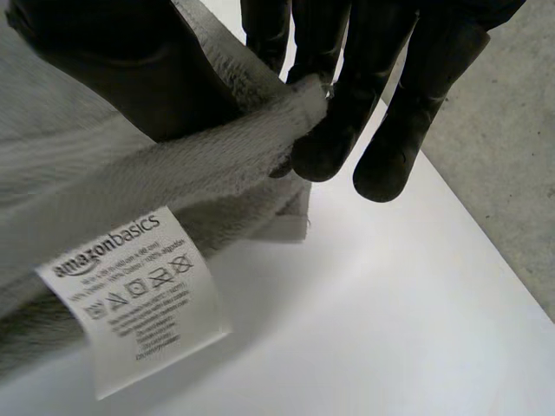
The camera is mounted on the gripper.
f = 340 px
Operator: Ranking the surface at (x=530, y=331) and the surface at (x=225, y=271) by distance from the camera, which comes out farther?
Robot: the surface at (x=530, y=331)
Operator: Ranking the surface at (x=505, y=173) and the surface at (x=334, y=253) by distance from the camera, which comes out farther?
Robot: the surface at (x=505, y=173)
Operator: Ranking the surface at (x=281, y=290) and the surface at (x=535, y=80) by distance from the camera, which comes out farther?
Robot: the surface at (x=535, y=80)
